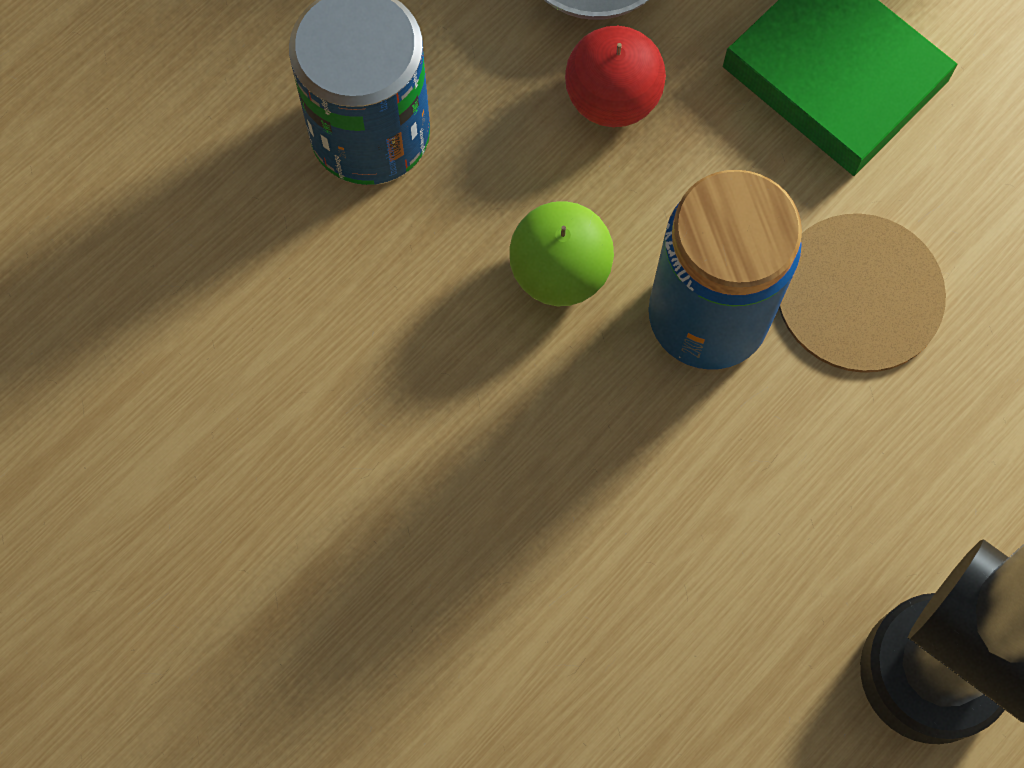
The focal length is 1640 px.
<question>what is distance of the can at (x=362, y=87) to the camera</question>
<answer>900mm</answer>
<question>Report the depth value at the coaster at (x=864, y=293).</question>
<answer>977mm</answer>
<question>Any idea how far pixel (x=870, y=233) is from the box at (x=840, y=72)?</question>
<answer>101mm</answer>
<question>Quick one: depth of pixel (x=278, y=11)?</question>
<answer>1039mm</answer>
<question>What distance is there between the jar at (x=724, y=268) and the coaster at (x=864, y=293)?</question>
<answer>166mm</answer>
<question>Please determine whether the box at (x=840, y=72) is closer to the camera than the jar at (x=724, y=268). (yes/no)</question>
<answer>No</answer>
